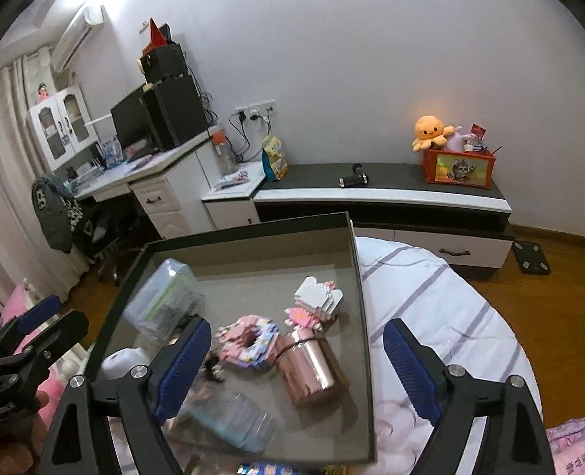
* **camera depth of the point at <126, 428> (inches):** 1.5
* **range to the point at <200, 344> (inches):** 3.8
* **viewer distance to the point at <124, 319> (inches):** 9.4
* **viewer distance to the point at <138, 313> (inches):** 7.9
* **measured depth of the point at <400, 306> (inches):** 8.5
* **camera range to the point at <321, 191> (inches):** 41.1
